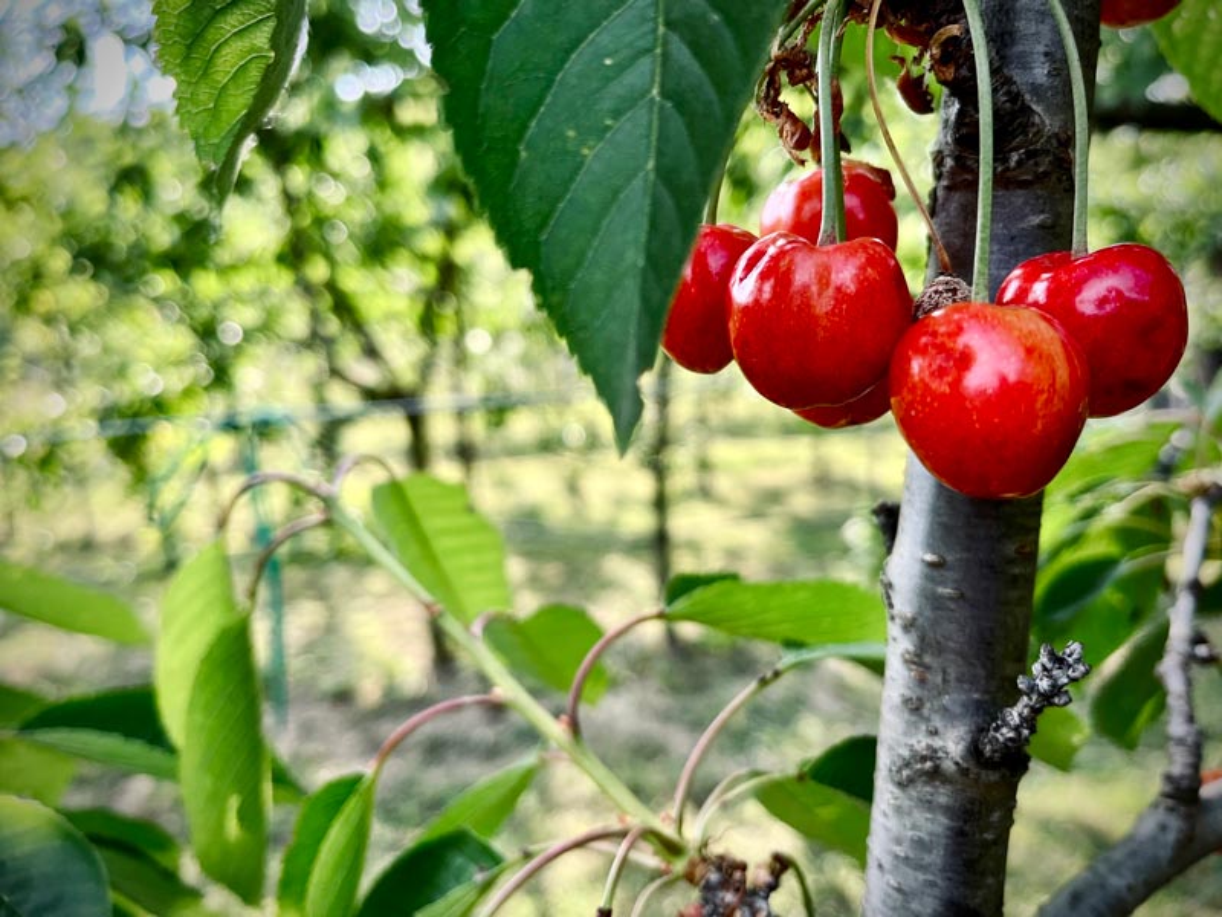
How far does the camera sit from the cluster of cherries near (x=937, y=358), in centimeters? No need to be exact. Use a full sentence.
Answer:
From where the picture was taken, the cluster of cherries near (x=937, y=358) is about 17 centimeters away.
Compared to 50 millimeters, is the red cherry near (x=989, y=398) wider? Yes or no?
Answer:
No.
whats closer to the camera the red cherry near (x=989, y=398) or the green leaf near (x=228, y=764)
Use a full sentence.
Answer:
Between the red cherry near (x=989, y=398) and the green leaf near (x=228, y=764), the one more in the foreground is the red cherry.
